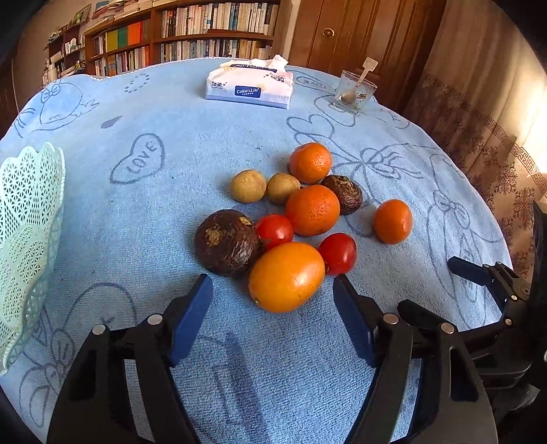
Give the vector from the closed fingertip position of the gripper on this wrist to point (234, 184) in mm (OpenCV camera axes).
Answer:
(-27, -64, 22)

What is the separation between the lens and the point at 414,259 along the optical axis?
162 millimetres

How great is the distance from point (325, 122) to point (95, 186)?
305mm

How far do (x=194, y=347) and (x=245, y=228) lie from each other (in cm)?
7.6

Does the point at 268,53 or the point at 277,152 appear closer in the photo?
the point at 277,152

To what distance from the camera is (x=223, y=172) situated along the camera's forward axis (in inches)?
7.22

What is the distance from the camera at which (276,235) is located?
0.131m

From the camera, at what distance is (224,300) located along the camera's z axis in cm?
11.9

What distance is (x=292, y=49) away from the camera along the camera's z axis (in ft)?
3.231

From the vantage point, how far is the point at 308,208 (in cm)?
13.6

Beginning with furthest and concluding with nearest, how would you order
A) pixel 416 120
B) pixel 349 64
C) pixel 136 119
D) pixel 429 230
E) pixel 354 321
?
1. pixel 349 64
2. pixel 416 120
3. pixel 136 119
4. pixel 429 230
5. pixel 354 321

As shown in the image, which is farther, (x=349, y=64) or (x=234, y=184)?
(x=349, y=64)

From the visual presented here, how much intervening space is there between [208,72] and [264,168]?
0.315 meters

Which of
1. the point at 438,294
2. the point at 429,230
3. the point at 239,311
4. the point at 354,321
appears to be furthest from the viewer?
the point at 429,230

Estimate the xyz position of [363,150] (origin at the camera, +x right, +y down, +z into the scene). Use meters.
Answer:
(0.128, -0.101, 0.258)

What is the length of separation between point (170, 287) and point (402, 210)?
0.185 m

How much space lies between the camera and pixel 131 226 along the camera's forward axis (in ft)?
0.439

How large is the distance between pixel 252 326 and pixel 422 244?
0.181 m

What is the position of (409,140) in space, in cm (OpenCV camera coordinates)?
(27.1, -16.3, 32.3)

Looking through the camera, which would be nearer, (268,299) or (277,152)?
(268,299)

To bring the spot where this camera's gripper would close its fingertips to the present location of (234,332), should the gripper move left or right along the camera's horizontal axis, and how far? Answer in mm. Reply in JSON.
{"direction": "left", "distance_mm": 21}

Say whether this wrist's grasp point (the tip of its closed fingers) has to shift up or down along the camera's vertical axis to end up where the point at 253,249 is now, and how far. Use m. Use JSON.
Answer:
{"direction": "up", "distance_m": 0.020}

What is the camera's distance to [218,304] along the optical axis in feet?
0.382

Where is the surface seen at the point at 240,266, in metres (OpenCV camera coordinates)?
(-0.017, 0.024, 0.117)

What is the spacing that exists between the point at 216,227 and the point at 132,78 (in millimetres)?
445

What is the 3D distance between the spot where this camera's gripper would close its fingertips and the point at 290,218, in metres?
0.042

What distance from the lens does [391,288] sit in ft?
0.466
